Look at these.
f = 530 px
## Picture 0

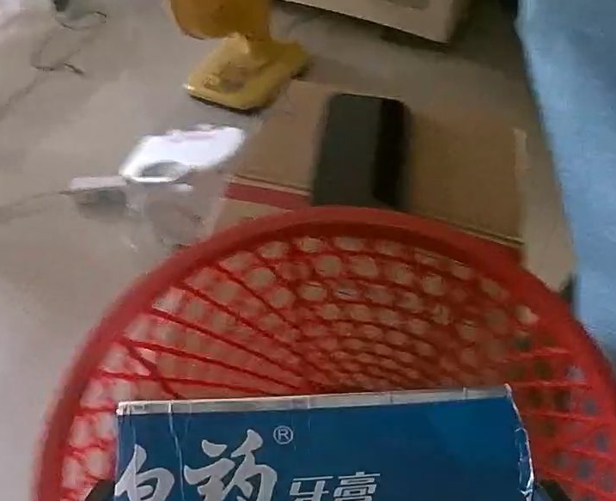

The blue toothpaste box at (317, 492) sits 9 cm from the camera.
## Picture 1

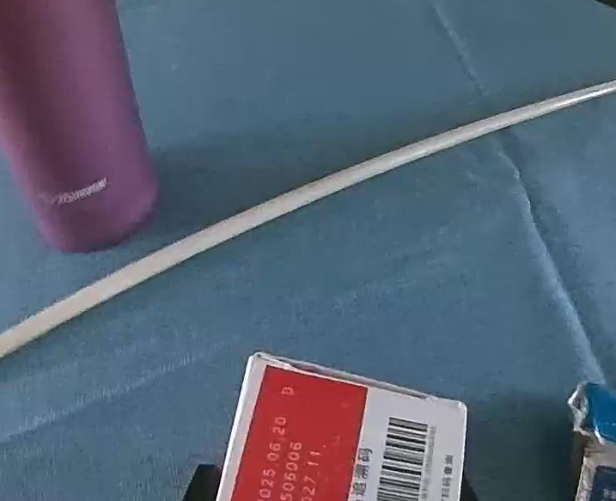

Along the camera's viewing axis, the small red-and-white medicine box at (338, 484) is 8 cm out.
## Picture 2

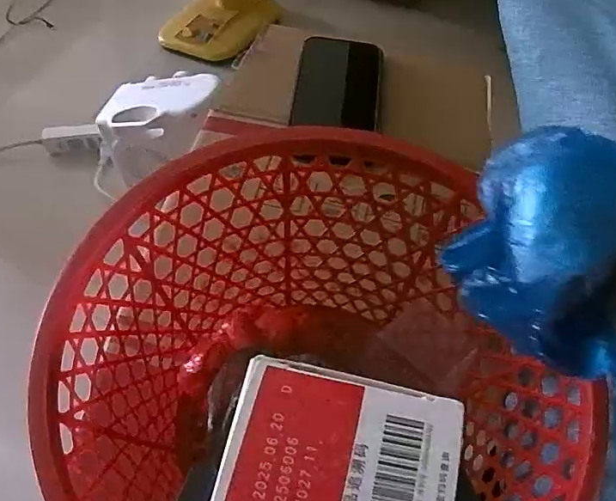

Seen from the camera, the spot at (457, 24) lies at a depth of 117 cm.
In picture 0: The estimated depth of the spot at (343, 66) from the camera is 115 cm.
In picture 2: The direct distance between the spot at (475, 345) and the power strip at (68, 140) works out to 87 cm.
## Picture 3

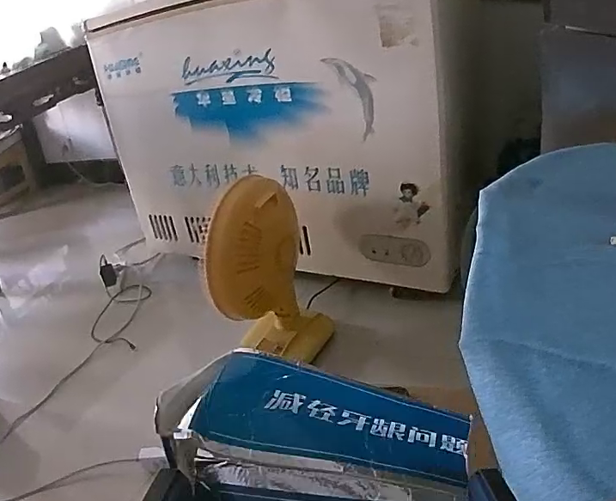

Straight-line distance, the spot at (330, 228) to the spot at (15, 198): 240 cm.
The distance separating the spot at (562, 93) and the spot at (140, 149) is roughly 118 cm.
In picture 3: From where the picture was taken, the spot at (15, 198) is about 289 cm away.
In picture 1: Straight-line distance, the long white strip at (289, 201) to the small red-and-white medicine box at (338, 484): 16 cm.
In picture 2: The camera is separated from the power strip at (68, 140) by 90 cm.
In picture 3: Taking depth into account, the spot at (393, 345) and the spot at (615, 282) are 88 cm apart.
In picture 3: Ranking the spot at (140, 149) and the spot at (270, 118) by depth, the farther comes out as the spot at (140, 149).
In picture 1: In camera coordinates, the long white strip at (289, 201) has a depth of 23 cm.
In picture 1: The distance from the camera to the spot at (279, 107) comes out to 28 cm.
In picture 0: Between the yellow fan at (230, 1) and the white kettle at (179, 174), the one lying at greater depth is the yellow fan.
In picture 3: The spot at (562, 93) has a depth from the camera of 89 cm.
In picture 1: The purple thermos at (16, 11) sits 14 cm from the camera.
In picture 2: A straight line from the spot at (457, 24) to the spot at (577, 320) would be 124 cm long.
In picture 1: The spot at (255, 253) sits 22 cm from the camera.
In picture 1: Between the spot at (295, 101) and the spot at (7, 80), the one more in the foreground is the spot at (7, 80).
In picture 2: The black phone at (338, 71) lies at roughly 42 cm from the camera.
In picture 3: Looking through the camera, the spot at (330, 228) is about 138 cm away.
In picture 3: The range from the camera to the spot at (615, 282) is 42 cm.
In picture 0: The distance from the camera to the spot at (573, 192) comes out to 24 cm.
